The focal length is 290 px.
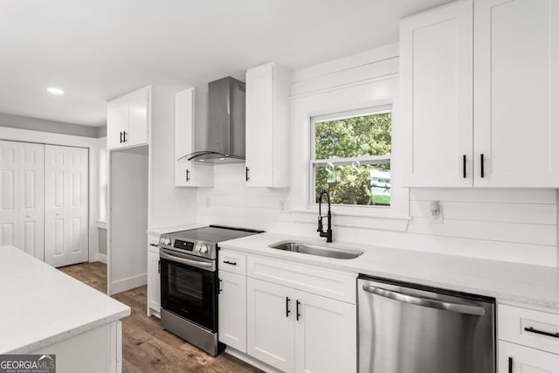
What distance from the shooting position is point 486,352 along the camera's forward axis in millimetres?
1352

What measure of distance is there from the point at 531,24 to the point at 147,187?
4.25 metres

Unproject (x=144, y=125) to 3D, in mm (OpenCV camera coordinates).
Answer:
(-1492, -676, 3219)

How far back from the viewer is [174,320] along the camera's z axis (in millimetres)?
2695

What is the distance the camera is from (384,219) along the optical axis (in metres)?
2.26

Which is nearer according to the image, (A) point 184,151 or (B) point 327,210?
(B) point 327,210

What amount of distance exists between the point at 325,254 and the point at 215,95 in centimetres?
190

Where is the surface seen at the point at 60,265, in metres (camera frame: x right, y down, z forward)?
(-3.73, 1.36, 4.96)

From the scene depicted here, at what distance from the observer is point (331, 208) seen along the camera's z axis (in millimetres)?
2600

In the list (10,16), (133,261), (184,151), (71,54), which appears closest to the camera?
(10,16)

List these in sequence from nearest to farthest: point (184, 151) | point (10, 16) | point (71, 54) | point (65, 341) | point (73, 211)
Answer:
point (65, 341) < point (10, 16) < point (71, 54) < point (184, 151) < point (73, 211)

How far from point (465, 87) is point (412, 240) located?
108cm

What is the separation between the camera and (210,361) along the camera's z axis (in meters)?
2.33

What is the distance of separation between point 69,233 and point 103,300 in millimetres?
4760

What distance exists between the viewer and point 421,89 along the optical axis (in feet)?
5.94

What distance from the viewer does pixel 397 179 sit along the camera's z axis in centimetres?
225

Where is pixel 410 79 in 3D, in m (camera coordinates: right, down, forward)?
(0.83, -0.68, 1.85)

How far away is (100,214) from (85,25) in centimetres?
422

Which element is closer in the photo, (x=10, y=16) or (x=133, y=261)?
(x=10, y=16)

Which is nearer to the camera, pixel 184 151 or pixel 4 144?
pixel 184 151

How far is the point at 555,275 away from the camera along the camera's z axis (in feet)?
5.06

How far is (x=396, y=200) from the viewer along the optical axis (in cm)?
223

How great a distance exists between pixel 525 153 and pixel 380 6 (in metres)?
1.18
